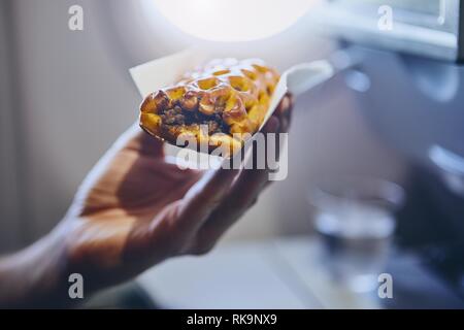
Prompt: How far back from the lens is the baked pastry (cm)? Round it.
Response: 70 centimeters.

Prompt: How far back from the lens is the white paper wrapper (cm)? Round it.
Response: 73 centimeters.

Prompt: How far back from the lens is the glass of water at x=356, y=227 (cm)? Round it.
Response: 87 centimeters.

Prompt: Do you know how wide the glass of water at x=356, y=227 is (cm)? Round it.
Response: 7 centimeters.

